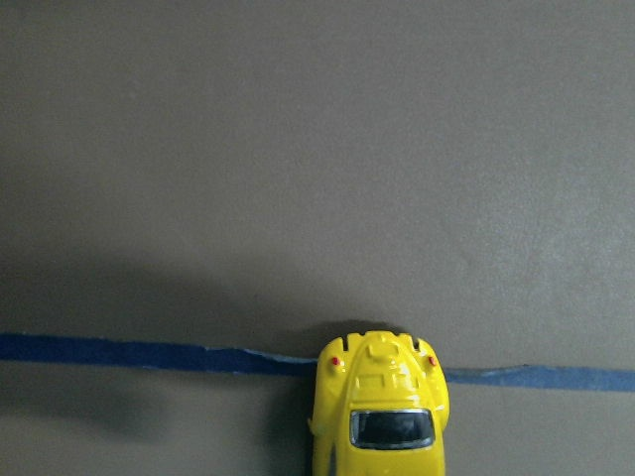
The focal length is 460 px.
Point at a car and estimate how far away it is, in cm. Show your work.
Location: (378, 423)
Endpoints: (315, 403), (448, 403)
Apparent span = 448 − 315 = 133 px
True span ≈ 4.3 cm
Depth = focal length × true span ÷ apparent span = 460 × 4.3 ÷ 133 = 14.9 cm
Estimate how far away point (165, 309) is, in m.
0.160
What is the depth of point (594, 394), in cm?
18.6
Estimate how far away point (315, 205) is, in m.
0.158
